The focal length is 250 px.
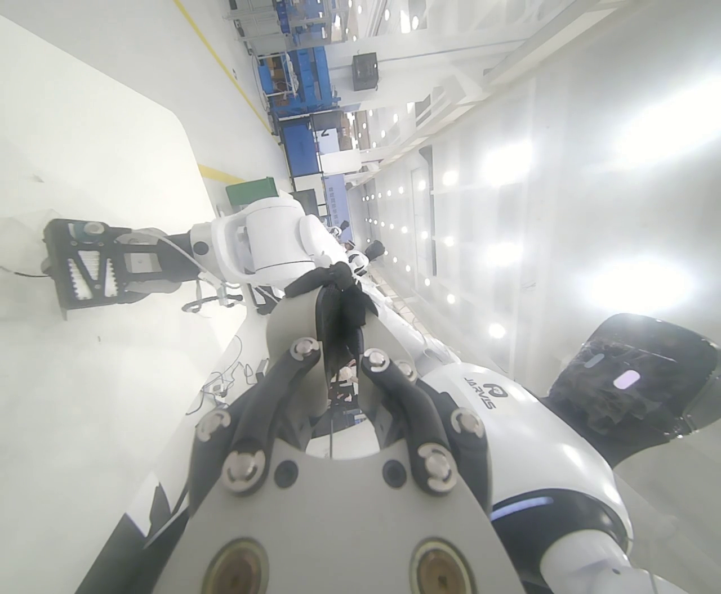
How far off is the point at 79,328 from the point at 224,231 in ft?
0.787

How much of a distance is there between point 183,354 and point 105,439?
203 mm

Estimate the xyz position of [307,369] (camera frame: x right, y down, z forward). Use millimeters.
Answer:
(-14, 26, 88)

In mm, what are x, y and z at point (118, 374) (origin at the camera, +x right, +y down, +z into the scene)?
(-335, 117, 368)

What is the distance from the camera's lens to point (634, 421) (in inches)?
14.80

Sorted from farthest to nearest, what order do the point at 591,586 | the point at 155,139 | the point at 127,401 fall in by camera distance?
the point at 155,139
the point at 127,401
the point at 591,586

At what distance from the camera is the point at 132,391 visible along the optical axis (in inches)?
15.17

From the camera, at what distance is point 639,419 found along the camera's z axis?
0.373m

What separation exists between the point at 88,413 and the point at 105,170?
371 millimetres

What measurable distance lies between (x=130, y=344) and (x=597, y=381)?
76.6 cm

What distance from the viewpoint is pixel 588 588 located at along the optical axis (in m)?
0.262

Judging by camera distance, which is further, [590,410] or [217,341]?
[217,341]

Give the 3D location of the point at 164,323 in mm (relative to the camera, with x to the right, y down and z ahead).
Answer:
(-349, 55, 483)

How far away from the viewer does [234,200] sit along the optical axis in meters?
2.408

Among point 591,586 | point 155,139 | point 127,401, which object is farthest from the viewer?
point 155,139

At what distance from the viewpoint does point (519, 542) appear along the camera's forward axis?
308 mm

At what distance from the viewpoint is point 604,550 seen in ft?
0.915

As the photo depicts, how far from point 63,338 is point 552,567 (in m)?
0.640

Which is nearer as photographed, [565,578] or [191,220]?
[565,578]

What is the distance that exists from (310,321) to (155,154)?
2.189 ft

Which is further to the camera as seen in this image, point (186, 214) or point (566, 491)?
point (186, 214)

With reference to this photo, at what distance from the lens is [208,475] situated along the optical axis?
6.2cm

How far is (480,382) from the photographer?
1.389ft
